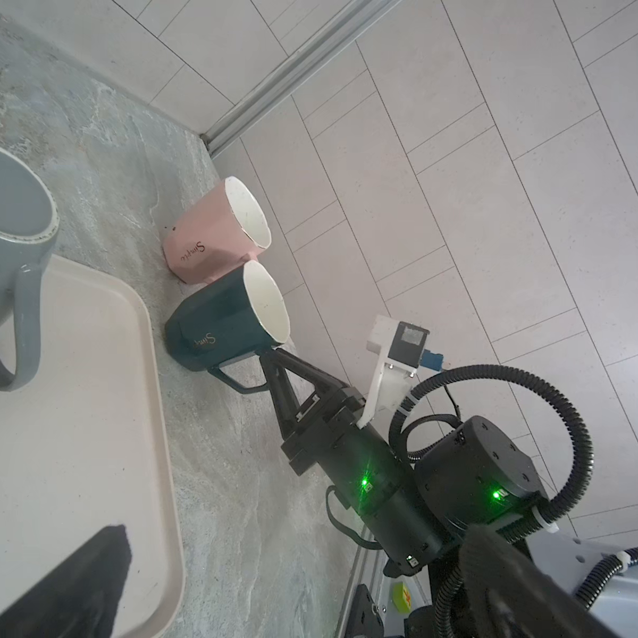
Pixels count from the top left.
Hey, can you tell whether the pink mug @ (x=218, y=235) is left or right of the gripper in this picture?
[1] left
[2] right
[1]
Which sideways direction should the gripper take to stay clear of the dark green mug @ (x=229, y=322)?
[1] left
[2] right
[2]
